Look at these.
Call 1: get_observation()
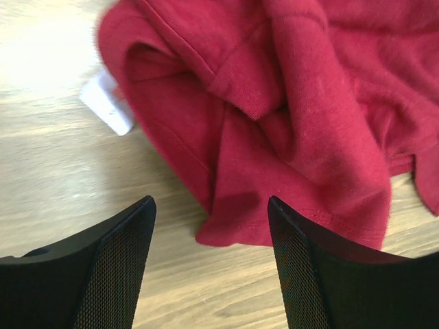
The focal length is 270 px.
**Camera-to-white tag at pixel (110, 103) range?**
around 14 cm

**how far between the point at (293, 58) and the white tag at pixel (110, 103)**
around 9 cm

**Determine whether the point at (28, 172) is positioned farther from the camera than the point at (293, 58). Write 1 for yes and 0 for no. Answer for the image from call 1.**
1

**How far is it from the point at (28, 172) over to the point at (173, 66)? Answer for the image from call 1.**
around 9 cm

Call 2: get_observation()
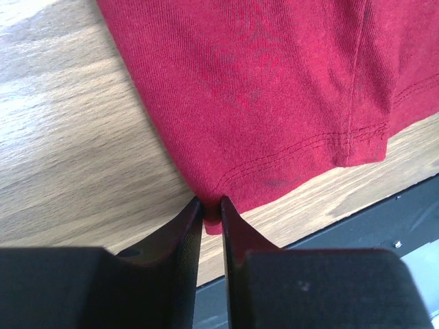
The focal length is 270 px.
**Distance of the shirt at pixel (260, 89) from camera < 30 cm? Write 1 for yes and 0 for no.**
1

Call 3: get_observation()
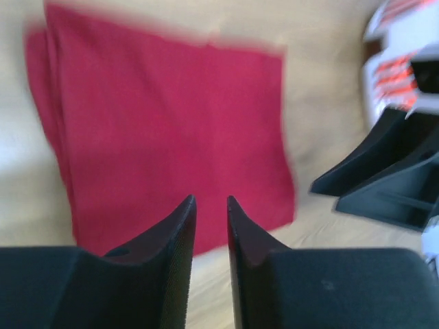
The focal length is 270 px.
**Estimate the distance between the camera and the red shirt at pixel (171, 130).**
around 26 cm

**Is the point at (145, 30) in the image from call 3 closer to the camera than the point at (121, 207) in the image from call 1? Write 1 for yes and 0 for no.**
0

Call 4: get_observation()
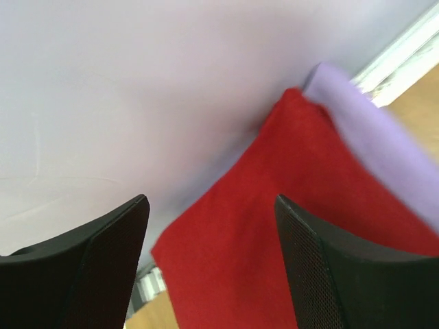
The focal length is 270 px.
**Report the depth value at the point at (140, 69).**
around 15 cm

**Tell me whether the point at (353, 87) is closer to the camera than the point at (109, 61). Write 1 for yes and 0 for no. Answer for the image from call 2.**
0

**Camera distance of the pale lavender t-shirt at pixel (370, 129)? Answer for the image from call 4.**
around 17 cm

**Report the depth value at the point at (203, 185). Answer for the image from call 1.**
around 15 cm

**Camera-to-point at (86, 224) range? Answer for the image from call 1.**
around 15 cm

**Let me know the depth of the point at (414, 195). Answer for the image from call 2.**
around 25 cm

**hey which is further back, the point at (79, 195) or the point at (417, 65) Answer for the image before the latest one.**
the point at (417, 65)

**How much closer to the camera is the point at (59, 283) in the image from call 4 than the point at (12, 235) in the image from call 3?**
12 cm

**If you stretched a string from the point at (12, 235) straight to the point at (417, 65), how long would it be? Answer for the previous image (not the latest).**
around 37 cm

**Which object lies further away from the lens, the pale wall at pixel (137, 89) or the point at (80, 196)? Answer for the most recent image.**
the point at (80, 196)

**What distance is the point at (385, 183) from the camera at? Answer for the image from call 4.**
around 17 cm

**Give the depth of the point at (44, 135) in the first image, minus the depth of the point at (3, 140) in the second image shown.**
4 cm

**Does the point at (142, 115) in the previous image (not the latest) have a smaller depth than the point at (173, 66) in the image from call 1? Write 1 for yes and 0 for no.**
0

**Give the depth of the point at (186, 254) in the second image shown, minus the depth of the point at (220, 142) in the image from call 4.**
-15 cm

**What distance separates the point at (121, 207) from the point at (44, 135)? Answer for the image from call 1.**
around 5 cm

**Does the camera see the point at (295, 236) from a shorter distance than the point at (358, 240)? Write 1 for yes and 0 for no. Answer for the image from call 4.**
0

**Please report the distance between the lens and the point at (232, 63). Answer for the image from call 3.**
around 31 cm

